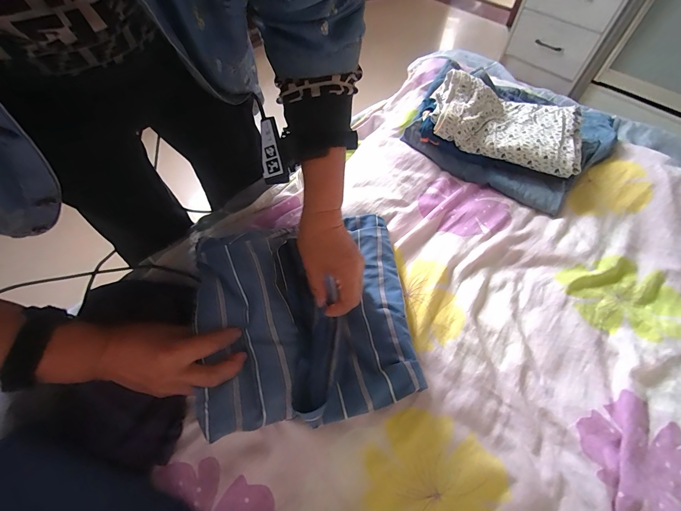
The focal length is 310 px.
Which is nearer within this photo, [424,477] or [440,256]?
[424,477]

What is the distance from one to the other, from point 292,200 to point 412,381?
36.6cm

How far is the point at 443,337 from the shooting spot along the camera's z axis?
0.419 metres

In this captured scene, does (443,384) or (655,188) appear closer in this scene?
(443,384)

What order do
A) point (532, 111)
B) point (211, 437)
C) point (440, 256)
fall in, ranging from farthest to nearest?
point (532, 111)
point (440, 256)
point (211, 437)

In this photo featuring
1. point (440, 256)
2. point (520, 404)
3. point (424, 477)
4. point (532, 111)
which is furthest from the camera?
point (532, 111)

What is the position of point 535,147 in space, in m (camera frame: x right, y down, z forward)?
(0.340, -0.187, 0.536)

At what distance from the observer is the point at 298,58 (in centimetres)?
30.2

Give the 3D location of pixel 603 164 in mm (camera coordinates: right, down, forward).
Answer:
(493, -171, 577)

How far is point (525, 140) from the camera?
1.782 feet

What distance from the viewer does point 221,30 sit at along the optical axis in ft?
0.794

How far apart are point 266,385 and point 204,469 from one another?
0.363 feet

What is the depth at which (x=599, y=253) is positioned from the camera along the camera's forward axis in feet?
1.611

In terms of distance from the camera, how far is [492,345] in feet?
1.364

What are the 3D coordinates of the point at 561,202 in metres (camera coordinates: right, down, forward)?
(0.389, -0.093, 0.542)

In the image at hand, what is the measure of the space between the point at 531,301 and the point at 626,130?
571 millimetres

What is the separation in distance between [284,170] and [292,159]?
0.018 m

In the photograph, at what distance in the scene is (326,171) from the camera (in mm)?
336

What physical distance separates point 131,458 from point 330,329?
0.249 metres

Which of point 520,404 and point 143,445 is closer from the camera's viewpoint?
point 143,445

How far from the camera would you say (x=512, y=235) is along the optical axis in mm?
510

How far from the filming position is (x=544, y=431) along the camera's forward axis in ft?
1.201

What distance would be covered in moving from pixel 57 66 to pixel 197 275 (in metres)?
0.298
